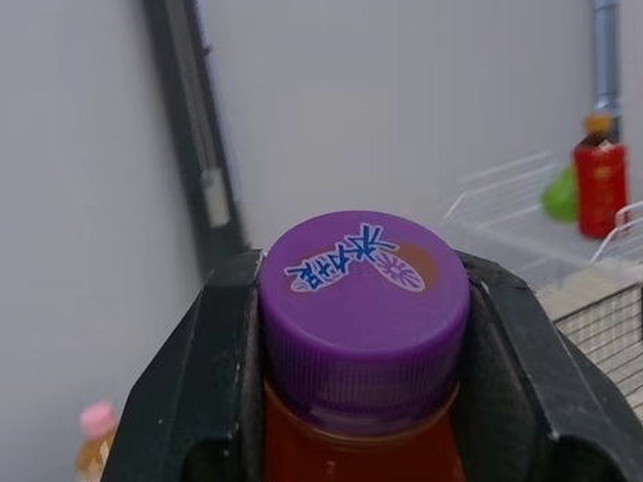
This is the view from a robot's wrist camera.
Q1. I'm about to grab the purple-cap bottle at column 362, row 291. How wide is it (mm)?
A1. 27 mm

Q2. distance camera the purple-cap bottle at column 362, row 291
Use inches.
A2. 3.0 in

